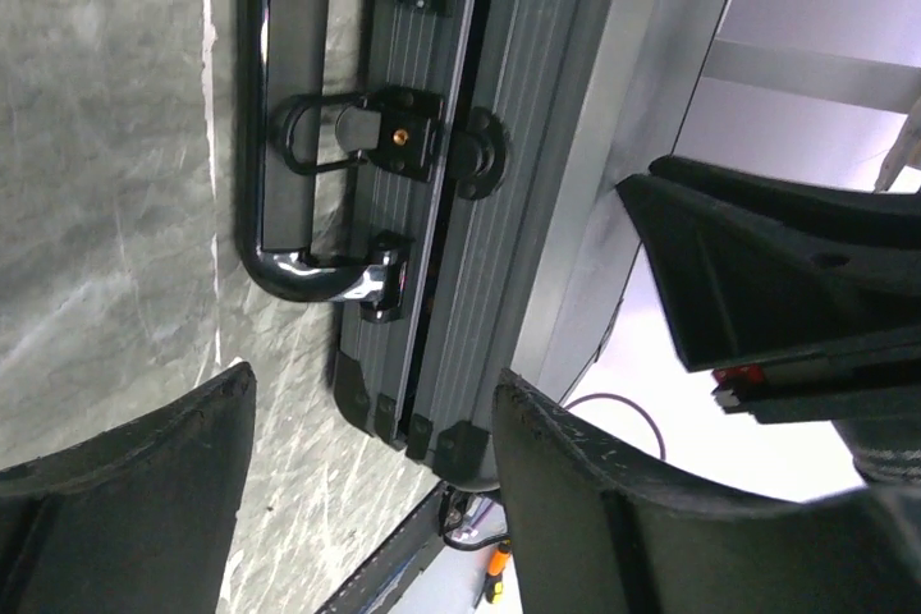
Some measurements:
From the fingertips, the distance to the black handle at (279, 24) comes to 112 millimeters.
